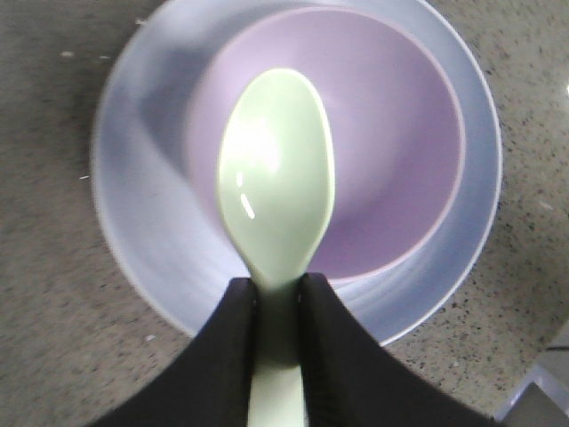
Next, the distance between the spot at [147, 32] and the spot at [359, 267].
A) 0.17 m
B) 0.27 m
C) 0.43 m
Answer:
A
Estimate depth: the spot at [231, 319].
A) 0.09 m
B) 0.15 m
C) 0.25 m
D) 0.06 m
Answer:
A
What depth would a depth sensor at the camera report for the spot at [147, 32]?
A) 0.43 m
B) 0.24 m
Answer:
B
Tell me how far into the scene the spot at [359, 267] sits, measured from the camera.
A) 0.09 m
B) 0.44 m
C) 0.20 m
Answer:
C
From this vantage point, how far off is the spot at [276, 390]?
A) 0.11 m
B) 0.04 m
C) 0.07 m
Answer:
A
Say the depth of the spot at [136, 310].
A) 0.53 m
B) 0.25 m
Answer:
B
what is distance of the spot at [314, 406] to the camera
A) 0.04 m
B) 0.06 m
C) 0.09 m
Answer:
C
